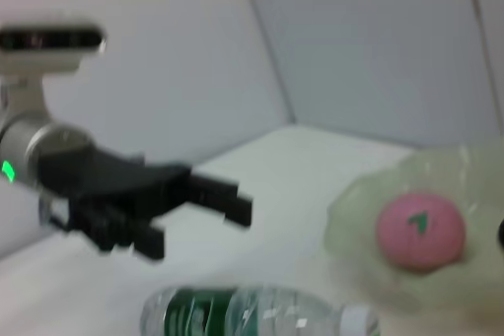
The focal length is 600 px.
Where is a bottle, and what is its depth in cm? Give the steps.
Location: (257, 326)
Opposite edges: (140, 331), (379, 331)
Size in pixels = 379 - 140 = 239 px
True size ≈ 17.8 cm
Distance = focal length * true size / size in pixels = 600 * 17.8 / 239 = 44.7 cm
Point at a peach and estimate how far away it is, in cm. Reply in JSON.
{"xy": [419, 227], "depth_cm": 45.3}
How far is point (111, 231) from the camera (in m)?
0.358
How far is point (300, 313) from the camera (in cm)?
40.4
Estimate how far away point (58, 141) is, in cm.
43.4
